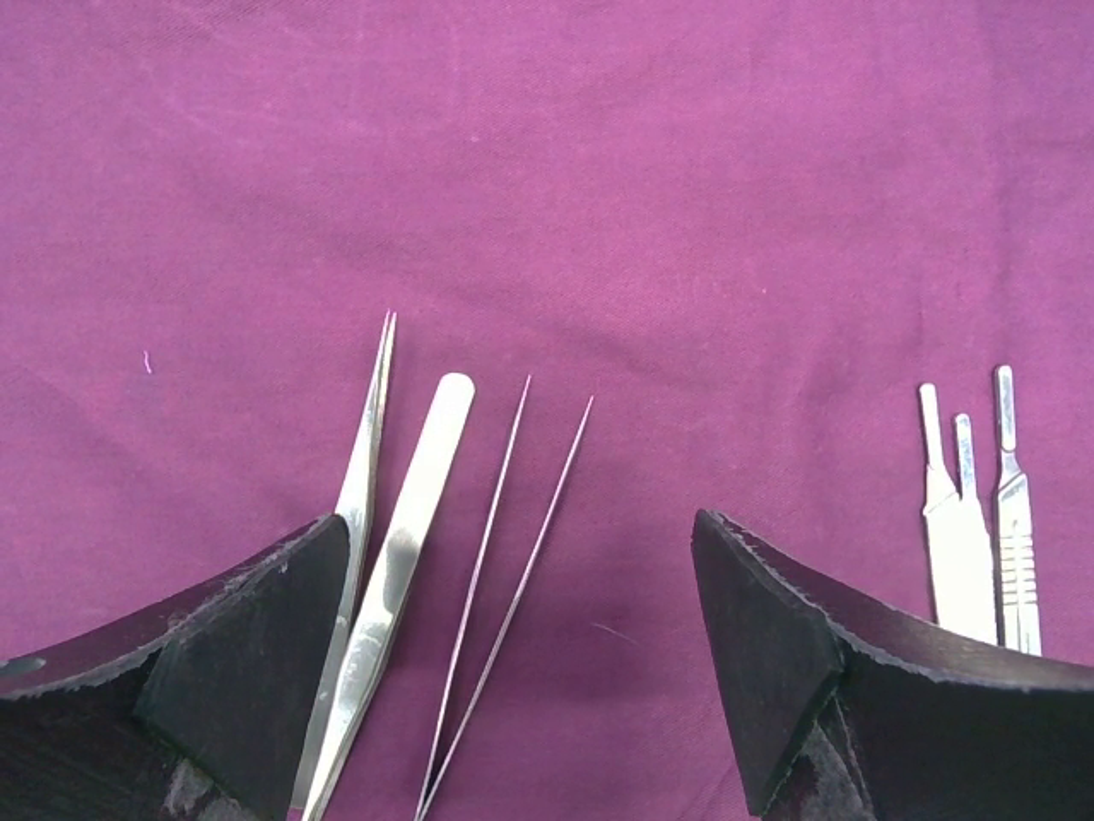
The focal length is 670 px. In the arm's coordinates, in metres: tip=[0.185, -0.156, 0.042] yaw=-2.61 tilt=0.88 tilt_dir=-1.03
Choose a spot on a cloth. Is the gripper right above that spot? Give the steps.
Cloth: pixel (735, 221)
Spot straight below the gripper: (526, 512)
Offset right in the picture ≈ 0.056 m
Offset up in the picture ≈ 0.079 m
Picture right, in the arm's axes = (cos(yaw), sin(yaw)) = (cos(-2.61), sin(-2.61)) = (-0.862, -0.507)
Picture up, in the arm's axes = (-sin(yaw), cos(yaw)) = (0.507, -0.862)
Move = offset right * picture right + offset up * picture up = 0.056 * (-0.862, -0.507) + 0.079 * (0.507, -0.862) = (-0.008, -0.096) m
New position = tip + move = (0.185, -0.156) + (-0.008, -0.096) = (0.177, -0.252) m
Distance to move = sqrt((-0.008)^2 + (-0.096)^2) = 0.096 m
Lined up (within 0.02 m)? 0.096 >= 0.02, so no
